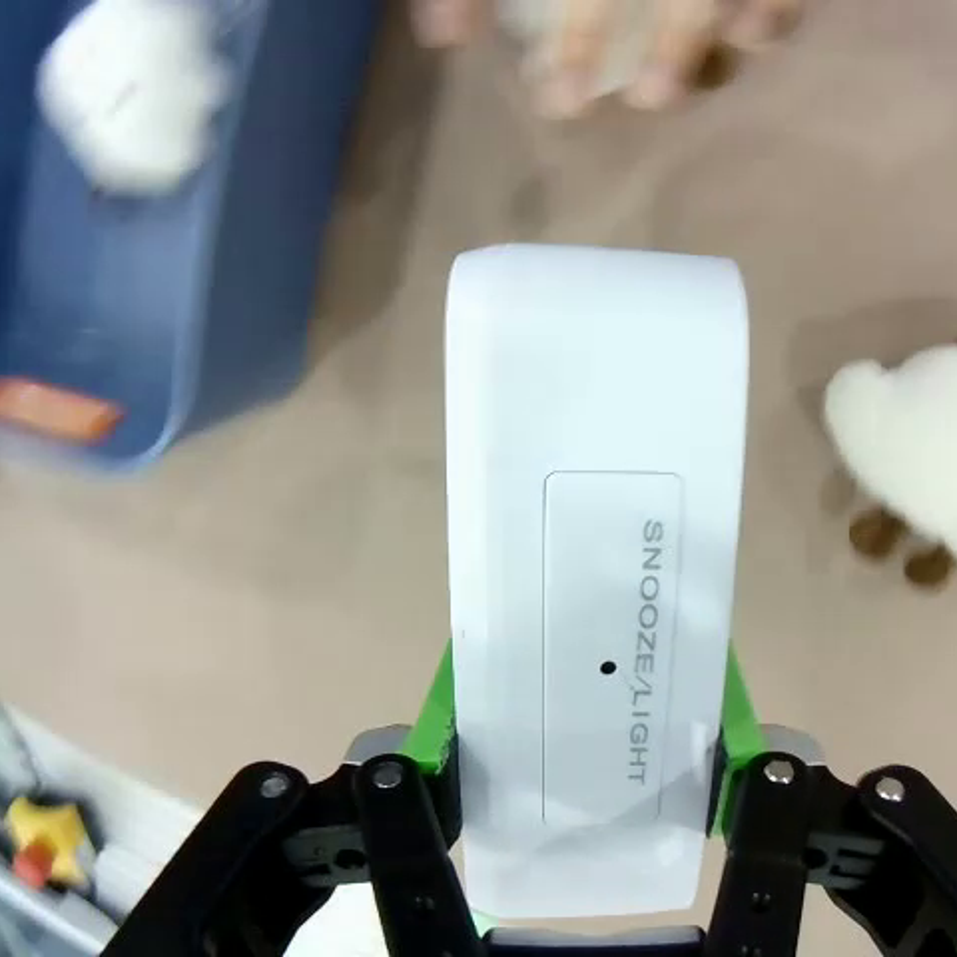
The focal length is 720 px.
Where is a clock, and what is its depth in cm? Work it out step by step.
Location: (595, 599)
Edges: (451, 582), (732, 582)
Apparent size = 732 - 451 = 281 px
True size ≈ 4.4 cm
Distance from the camera = focal length × true size / apparent size = 720 × 4.4 / 281 = 11.3 cm
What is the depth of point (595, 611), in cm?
11.0
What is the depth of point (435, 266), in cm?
26.6
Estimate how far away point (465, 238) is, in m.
0.262
